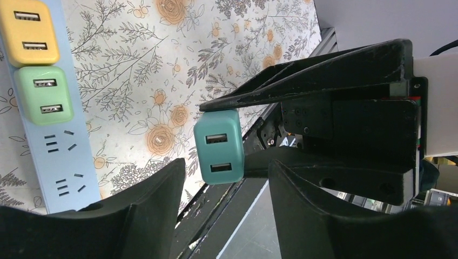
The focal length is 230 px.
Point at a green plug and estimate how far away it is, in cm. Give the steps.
Location: (43, 93)
Opposite edges: (38, 66), (49, 124)
Span in pixels = √((49 - 38)² + (124 - 66)²) = 59 px
Physical span ≈ 3.9 cm
Depth = focal length × physical span / span in pixels = 230 × 3.9 / 59 = 15.2 cm
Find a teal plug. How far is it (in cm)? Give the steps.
Location: (216, 128)
Opposite edges: (196, 150), (242, 144)
Span in pixels = √((242 - 196)² + (150 - 144)²) = 46 px
Physical span ≈ 2.7 cm
Depth = focal length × physical span / span in pixels = 230 × 2.7 / 46 = 13.5 cm
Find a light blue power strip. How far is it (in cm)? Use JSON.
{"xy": [64, 167], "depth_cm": 21.0}
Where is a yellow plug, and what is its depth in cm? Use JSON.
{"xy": [26, 21], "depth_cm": 14.7}
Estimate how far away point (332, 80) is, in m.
0.136
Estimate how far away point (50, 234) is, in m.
0.042
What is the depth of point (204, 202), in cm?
37.3
